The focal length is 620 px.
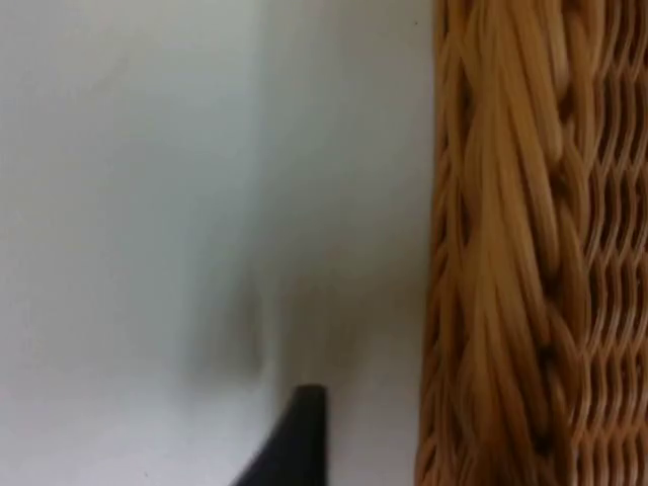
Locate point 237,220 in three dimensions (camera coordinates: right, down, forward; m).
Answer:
(-0.019, -0.007, 0.132)

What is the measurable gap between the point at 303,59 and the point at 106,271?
61 mm

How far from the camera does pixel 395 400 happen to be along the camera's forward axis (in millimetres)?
155

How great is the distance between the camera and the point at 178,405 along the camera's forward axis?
131 millimetres

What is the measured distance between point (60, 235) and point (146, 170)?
0.067ft

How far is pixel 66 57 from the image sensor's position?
4.63 inches

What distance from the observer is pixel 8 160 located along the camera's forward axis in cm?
11.6

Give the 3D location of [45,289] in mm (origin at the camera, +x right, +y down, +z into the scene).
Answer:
(-55, 7, 121)

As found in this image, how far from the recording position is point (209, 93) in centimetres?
12.8

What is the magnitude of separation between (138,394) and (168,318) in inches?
0.65

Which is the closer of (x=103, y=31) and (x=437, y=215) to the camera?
(x=103, y=31)

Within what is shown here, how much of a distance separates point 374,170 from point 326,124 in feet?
0.05

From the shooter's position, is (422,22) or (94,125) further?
(422,22)

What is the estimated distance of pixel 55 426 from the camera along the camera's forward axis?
122mm

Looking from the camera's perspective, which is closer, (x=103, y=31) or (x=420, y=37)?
(x=103, y=31)

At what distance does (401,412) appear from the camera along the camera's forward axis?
15.6cm

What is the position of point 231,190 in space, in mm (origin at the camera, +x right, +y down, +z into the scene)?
(-20, -13, 131)

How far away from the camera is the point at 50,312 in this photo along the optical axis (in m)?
0.12

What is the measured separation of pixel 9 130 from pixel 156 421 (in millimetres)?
64

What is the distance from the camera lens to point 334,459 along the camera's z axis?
0.15 m
